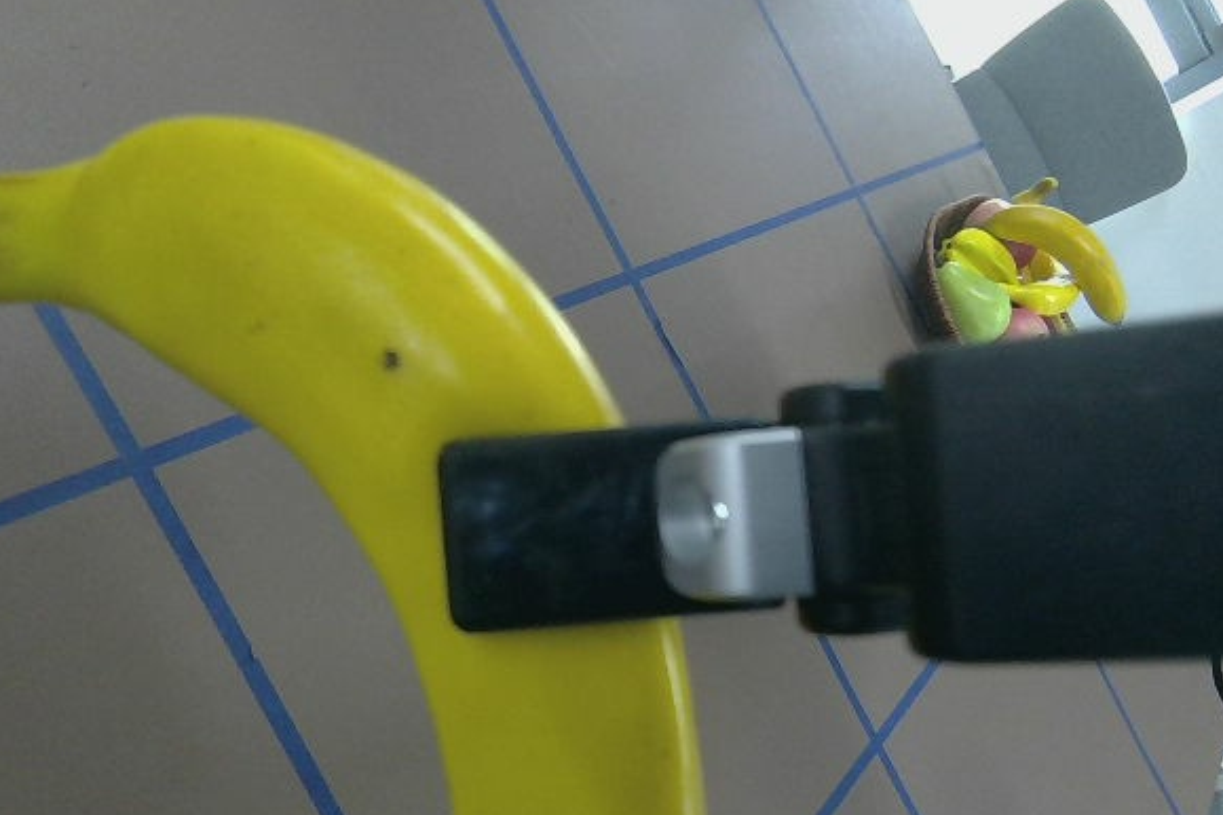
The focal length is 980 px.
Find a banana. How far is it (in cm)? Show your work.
Location: (1042, 226)
Edges: (1010, 208), (1124, 295)
Apparent size = √((1124 - 1010)² + (295 - 208)²) = 143 px
Physical size ≈ 14.7 cm
Distance from the camera = focal length · physical size / apparent size = 980 · 14.7 / 143 = 100.7 cm
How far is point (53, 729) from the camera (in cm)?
39.7
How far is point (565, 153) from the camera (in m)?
0.72
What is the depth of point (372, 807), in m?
0.47
